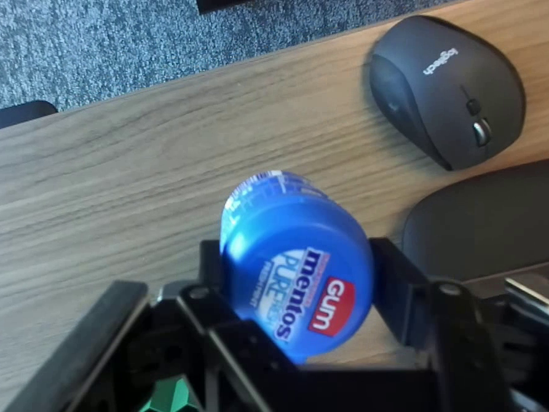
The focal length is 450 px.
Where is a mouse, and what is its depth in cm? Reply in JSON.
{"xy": [444, 77], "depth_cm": 26.3}
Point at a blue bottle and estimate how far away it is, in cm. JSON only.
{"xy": [294, 243], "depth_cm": 14.4}
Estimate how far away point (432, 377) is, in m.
0.091
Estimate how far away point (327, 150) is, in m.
0.306
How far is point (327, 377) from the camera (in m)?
0.090
